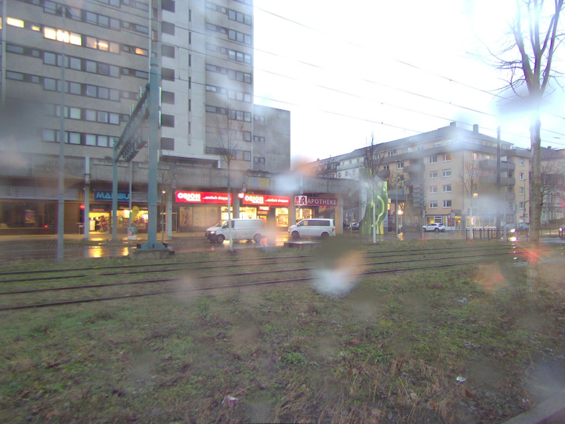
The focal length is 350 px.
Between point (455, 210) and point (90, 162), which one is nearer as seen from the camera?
point (90, 162)

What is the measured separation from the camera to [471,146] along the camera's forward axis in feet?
207

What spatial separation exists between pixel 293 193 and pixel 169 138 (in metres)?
16.7

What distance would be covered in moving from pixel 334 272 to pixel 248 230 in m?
21.1

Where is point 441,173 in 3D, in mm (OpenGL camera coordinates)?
(29808, 6993, -65621)

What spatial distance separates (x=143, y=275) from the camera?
27.9ft

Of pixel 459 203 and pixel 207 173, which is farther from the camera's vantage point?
pixel 459 203

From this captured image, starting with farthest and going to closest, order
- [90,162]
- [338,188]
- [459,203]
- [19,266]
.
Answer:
1. [459,203]
2. [338,188]
3. [90,162]
4. [19,266]

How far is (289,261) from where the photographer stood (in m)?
10.9

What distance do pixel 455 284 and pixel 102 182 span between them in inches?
1432

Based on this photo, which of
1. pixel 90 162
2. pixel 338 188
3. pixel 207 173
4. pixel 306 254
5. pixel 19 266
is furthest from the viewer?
pixel 338 188

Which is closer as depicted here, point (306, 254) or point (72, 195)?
point (306, 254)

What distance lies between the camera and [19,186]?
91.9ft

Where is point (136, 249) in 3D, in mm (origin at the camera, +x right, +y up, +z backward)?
(-5361, -1335, -12706)

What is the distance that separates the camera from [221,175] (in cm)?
3501

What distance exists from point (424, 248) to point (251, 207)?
3624cm

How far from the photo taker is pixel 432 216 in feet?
221

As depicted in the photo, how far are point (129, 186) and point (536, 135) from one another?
3237 centimetres

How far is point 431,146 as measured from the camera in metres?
66.7

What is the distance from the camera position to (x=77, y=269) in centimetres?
923

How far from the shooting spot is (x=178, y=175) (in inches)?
1294

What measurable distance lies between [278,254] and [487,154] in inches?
2652

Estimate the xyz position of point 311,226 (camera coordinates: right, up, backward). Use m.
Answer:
(2.93, -1.41, -34.74)
